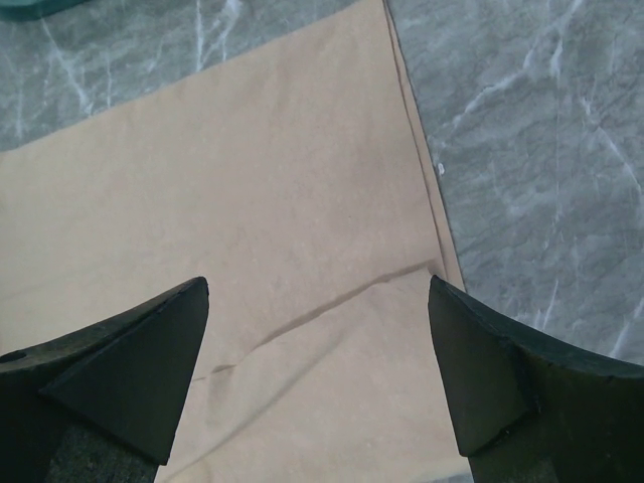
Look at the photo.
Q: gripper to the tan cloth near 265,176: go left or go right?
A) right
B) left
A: B
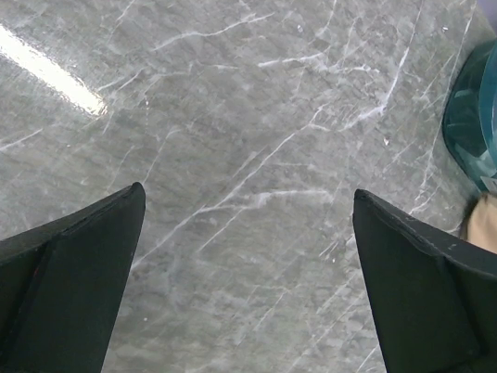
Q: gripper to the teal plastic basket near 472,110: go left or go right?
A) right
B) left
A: A
